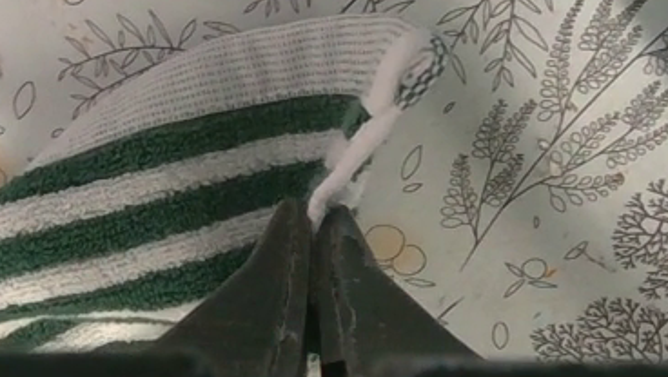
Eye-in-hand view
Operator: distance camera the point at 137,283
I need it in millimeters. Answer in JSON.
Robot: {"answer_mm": 195}
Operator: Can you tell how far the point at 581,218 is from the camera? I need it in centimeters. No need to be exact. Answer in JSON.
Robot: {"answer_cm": 19}
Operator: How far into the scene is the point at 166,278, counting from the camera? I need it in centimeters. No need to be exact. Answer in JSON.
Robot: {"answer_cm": 19}
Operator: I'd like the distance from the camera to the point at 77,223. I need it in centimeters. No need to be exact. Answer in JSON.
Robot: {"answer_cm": 20}
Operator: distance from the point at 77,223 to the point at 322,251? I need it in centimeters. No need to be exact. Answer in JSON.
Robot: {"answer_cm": 10}
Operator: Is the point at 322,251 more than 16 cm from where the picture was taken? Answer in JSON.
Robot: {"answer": false}
